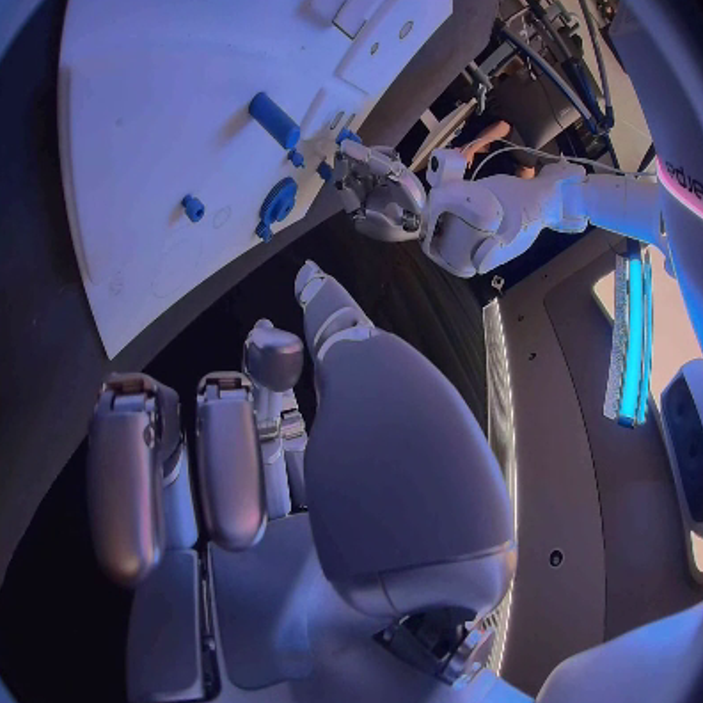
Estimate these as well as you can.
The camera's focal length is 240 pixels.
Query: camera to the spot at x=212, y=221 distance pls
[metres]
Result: 0.19 m
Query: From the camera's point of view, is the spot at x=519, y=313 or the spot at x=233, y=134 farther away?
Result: the spot at x=519, y=313
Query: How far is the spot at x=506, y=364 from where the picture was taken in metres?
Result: 1.89 m
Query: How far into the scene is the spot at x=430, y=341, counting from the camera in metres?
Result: 1.40 m
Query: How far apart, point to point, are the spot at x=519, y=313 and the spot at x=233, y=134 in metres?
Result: 2.75 m
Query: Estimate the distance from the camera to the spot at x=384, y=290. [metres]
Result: 1.22 m
